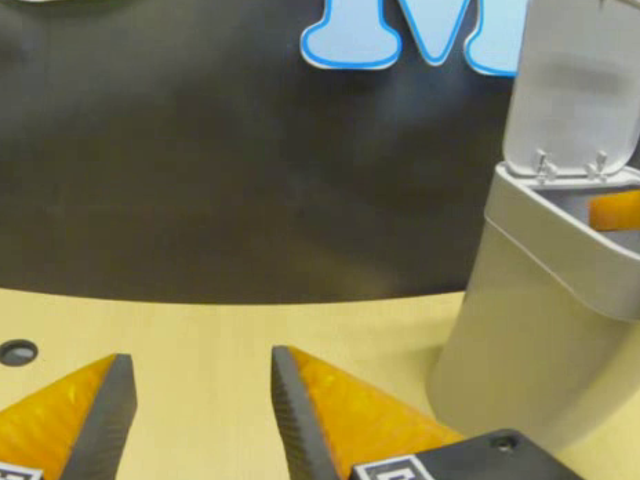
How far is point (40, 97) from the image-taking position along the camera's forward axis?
16.58 inches

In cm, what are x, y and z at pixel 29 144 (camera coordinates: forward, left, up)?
(44.5, 35.4, 12.7)

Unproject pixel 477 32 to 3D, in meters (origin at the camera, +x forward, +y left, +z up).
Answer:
(0.496, -0.226, 0.287)

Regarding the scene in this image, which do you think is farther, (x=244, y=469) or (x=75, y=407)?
(x=244, y=469)

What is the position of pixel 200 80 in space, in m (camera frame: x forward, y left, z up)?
(0.461, 0.132, 0.207)

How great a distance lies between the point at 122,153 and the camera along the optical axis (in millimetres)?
481

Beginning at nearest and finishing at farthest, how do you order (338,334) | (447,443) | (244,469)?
1. (447,443)
2. (244,469)
3. (338,334)

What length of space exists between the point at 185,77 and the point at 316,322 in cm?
41.4

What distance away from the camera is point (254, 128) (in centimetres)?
50.5

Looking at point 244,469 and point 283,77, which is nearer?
point 244,469

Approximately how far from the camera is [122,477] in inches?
13.61

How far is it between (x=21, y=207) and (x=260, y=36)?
40.1cm

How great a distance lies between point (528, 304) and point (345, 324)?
336 mm

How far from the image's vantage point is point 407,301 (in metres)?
0.69

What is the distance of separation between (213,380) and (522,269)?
365 mm

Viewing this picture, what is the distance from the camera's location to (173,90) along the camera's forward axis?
0.46 meters

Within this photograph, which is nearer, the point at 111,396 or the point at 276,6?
the point at 111,396

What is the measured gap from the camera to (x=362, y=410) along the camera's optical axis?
0.388ft

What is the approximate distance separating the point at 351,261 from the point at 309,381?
48.8cm

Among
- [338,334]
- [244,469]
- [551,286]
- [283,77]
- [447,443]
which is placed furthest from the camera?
[338,334]

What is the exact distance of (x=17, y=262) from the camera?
1.721 feet

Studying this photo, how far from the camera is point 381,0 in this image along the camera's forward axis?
45.3cm

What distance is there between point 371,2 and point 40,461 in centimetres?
54.7
